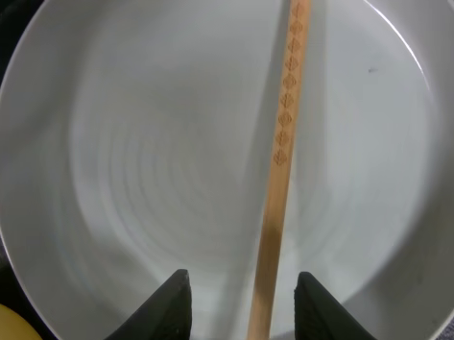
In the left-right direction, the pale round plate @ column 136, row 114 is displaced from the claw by 46 mm left.
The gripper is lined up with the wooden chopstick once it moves 16 mm right and 8 mm up.
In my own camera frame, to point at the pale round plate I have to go up.
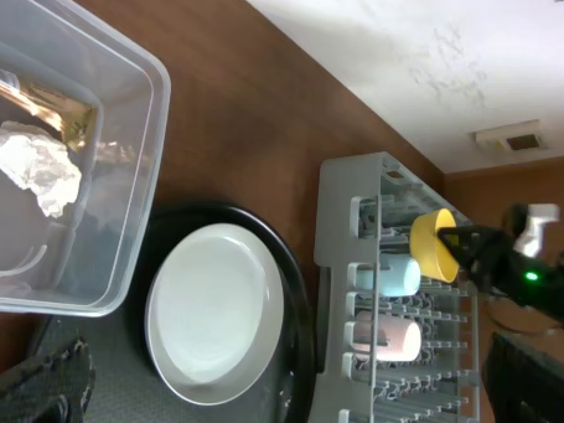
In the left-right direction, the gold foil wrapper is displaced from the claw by 174 mm left.
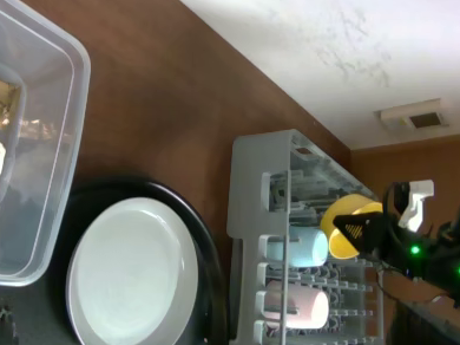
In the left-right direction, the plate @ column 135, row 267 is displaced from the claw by 82 mm left.
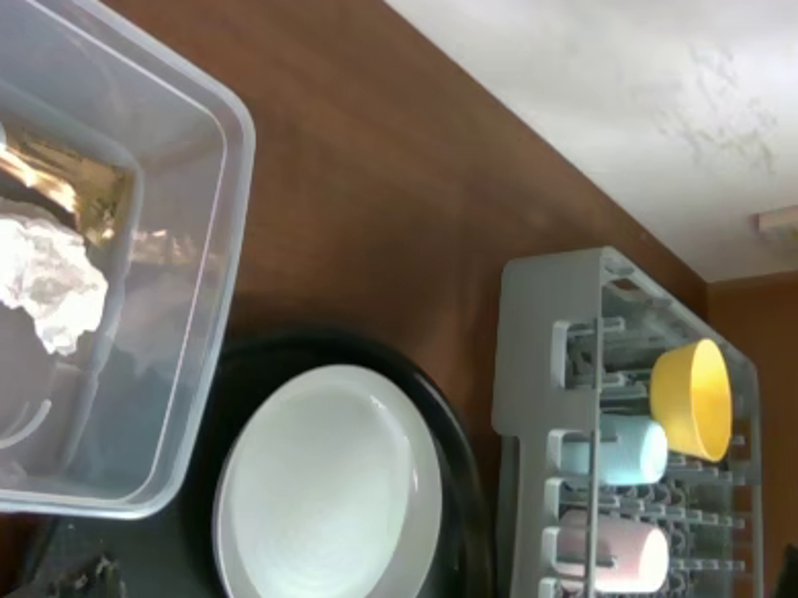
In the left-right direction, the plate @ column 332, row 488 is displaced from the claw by 82 mm left.
